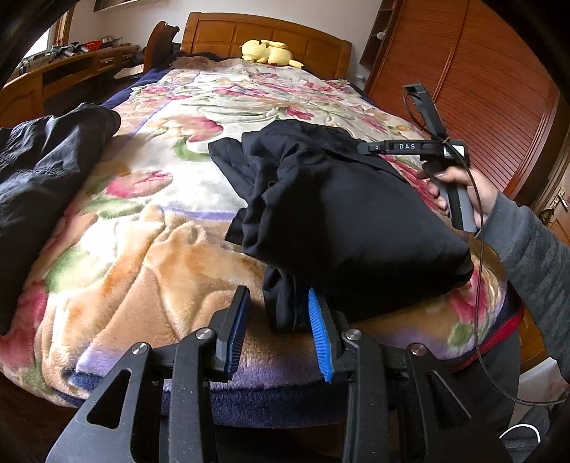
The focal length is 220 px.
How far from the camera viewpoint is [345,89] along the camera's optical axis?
1359mm

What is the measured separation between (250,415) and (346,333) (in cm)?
7.3

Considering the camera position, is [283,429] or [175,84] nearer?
[283,429]

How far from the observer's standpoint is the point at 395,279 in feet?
0.43

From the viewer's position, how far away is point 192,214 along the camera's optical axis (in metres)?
0.19

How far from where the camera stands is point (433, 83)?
0.81 m

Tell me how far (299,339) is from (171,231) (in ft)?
0.40

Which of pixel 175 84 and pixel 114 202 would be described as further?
pixel 175 84

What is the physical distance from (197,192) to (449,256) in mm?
242

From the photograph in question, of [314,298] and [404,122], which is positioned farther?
[404,122]

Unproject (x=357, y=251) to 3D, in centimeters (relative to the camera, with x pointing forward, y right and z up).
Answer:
(12.3, 4.5, -0.6)

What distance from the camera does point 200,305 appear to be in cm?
11.3

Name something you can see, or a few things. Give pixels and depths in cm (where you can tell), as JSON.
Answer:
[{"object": "headboard", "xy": [237, 32]}, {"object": "folded garment", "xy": [342, 214], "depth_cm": 13.3}]

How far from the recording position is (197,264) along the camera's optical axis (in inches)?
5.23

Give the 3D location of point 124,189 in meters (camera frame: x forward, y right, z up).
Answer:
(0.196, -0.170, 0.057)

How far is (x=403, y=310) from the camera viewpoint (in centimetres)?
16.1

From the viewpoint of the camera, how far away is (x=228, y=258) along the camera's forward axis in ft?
0.49

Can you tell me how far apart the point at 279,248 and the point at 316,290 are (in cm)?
3.0
